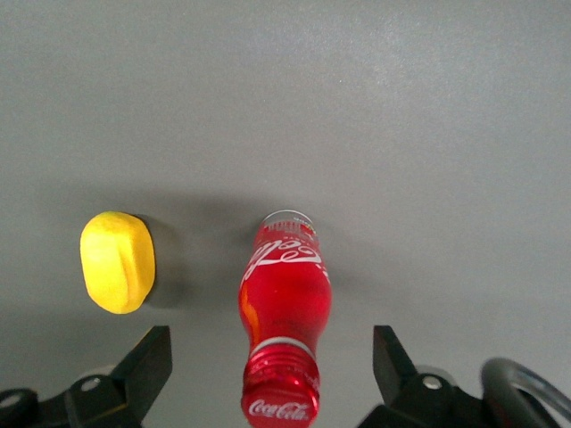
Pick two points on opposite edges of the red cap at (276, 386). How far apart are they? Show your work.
Real span ≈ 2.4 cm
Edges: (244, 386), (318, 386)
Apparent span = 318 − 244 = 74 px
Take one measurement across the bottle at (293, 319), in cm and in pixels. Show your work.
Real span ≈ 3.7 cm
Edges: (242, 319), (326, 319)
Apparent span = 326 − 242 = 84 px
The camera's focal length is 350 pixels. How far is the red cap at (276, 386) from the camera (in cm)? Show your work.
Depth = focal length × real span / apparent span = 350 × 2.4 / 74 = 11.4 cm
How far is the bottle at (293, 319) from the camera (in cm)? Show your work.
Depth = focal length × real span / apparent span = 350 × 3.7 / 84 = 15.4 cm
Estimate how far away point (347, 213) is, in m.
0.279
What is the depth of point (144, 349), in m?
0.119
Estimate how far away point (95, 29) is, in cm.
24.3
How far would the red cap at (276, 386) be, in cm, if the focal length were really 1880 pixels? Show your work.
Depth = focal length × real span / apparent span = 1880 × 2.4 / 74 = 61.0 cm
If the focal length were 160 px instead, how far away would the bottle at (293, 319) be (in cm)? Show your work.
Depth = focal length × real span / apparent span = 160 × 3.7 / 84 = 7.0 cm
